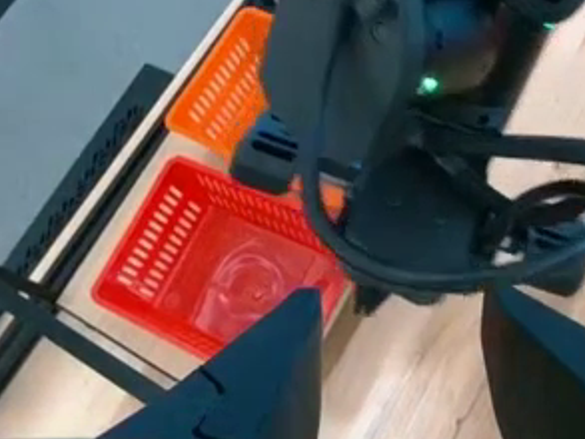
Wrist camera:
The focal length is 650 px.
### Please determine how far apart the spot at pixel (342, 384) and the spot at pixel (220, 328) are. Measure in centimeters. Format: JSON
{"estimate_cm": 9.8}

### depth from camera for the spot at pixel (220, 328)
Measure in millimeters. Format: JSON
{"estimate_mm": 477}

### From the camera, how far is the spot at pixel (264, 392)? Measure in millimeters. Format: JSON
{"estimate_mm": 70}

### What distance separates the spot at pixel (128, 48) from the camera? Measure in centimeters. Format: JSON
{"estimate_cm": 174.5}

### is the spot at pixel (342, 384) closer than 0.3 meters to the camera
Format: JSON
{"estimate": false}

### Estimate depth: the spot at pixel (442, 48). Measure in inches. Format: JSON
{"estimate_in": 8.1}

